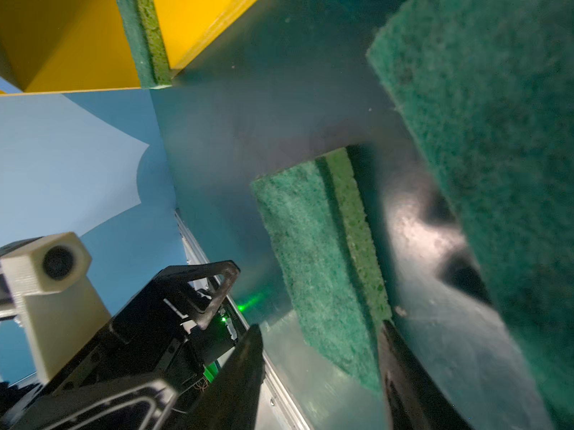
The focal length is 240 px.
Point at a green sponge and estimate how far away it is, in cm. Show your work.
Position in the image: (310, 199)
Endpoints: (297, 165), (373, 389)
Span in pixels = sqrt((373 - 297)**2 + (389 - 165)**2) = 237 px
Physical span ~ 11.1 cm
Distance from the camera = focal length * physical span / span in pixels = 240 * 11.1 / 237 = 11.2 cm
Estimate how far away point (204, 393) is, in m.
0.062
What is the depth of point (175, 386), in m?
0.121
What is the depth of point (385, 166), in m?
0.104
